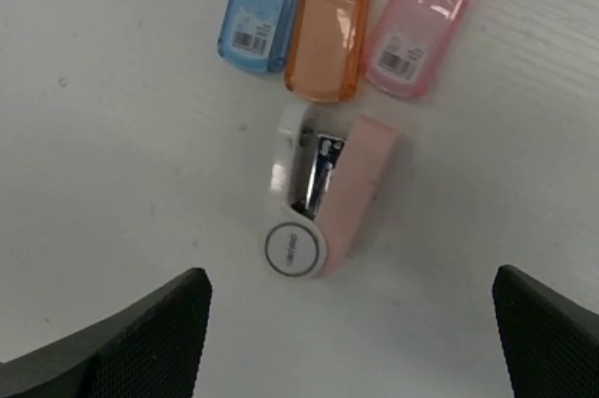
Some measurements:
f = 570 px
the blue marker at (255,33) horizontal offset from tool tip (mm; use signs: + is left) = 37
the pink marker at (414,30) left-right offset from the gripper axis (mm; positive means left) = -21
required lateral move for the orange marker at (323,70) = left
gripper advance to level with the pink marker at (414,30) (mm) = 90
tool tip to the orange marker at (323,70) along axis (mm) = 86
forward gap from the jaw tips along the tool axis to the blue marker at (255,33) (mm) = 98
